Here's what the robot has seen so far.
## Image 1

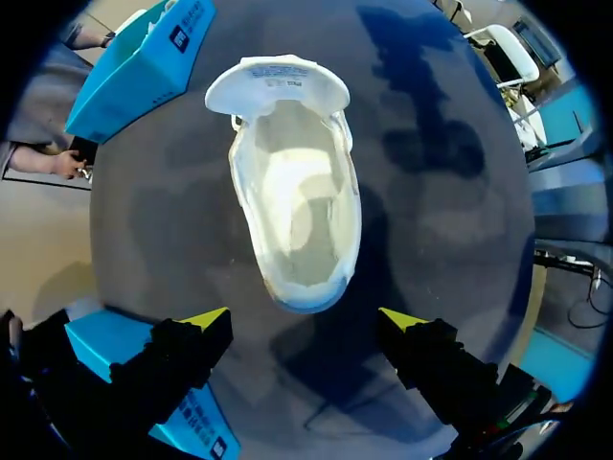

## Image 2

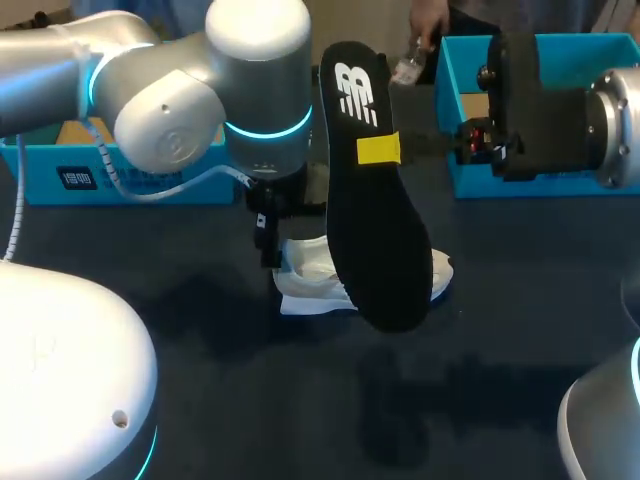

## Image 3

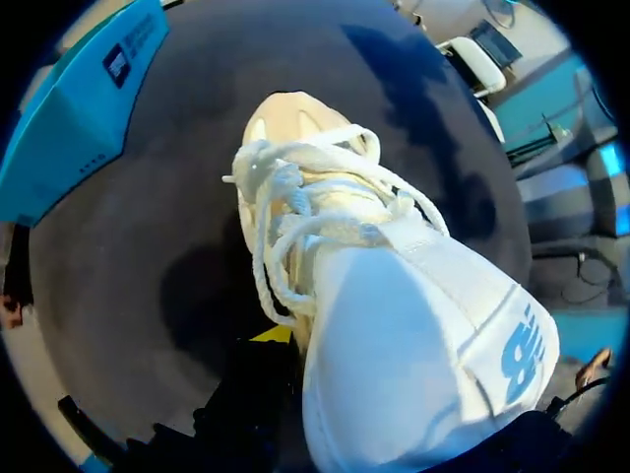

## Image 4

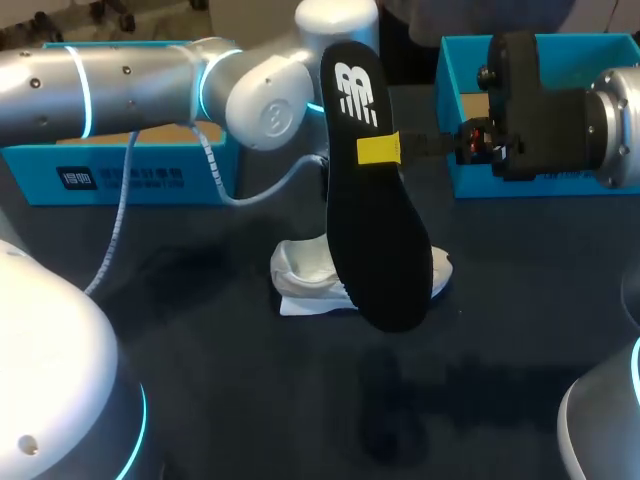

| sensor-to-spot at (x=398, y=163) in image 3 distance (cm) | 19.9 |
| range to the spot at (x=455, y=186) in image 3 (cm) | 21.3 |
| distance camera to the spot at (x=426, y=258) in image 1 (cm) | 22.2 |
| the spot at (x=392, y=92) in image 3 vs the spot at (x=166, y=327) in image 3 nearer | spot at (x=166, y=327) in image 3 |
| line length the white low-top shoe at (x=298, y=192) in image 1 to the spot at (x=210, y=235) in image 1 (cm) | 12.8 |
